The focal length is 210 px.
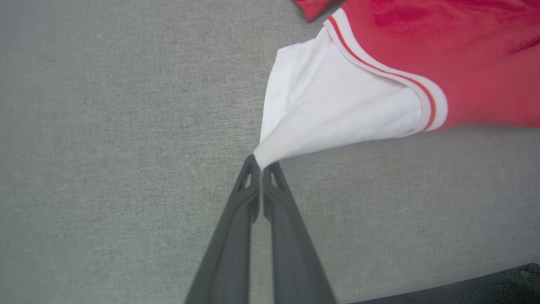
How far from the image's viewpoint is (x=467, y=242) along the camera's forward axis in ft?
0.483

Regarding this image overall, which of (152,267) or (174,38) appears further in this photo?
(174,38)

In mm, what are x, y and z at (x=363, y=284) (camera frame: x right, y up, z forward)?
(69, -100, 144)

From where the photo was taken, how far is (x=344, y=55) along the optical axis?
0.526 ft

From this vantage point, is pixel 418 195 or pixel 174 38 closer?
pixel 418 195

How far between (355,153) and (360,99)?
0.041m

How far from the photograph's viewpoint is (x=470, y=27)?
0.548 ft

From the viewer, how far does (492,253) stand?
14.6 cm

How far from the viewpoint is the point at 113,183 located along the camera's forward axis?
157 mm

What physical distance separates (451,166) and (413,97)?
0.068m

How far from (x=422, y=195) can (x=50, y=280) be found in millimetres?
292

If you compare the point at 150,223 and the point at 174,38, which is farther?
the point at 174,38

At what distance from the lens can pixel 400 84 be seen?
0.149m

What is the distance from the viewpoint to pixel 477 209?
15.1 centimetres

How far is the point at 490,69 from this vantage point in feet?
0.508

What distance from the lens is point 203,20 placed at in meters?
0.185

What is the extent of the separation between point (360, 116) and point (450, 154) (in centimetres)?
8.9

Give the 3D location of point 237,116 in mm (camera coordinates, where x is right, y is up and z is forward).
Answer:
(-24, 23, 163)

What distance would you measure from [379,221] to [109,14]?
30.4 centimetres

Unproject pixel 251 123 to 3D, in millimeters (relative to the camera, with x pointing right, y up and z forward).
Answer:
(-13, 17, 162)

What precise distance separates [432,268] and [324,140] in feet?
0.413
